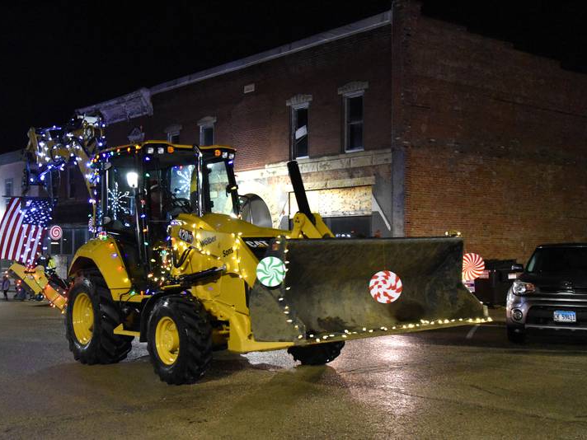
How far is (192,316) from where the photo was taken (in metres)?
8.65

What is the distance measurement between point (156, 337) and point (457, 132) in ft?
52.3

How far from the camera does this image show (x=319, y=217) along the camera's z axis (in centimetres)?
1015

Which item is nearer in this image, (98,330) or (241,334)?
(241,334)

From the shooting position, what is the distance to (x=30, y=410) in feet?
25.7

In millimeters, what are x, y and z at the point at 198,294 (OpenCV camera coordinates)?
(-1261, 988, 9439)

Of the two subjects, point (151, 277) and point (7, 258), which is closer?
point (151, 277)

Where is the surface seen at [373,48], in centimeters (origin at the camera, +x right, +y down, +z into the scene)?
(251, -537, 2231)

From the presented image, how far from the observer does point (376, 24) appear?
22.1 meters

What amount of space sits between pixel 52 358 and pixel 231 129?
55.1 feet

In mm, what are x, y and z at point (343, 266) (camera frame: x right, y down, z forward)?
(635, 593, 9094)

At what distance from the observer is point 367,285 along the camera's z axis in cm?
938

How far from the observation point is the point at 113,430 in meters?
6.97

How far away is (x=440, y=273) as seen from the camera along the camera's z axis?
999 cm

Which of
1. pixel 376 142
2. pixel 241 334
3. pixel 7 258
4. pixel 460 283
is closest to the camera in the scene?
pixel 241 334

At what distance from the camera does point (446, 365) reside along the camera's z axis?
406 inches

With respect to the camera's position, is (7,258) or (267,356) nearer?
(267,356)

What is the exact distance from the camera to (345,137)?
76.4 feet

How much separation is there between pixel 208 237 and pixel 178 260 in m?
0.75

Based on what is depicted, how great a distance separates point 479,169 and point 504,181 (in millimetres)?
1189

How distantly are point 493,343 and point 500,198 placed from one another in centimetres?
1192

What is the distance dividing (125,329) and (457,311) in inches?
186

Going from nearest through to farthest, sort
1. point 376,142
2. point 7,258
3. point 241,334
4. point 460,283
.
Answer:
1. point 241,334
2. point 460,283
3. point 376,142
4. point 7,258
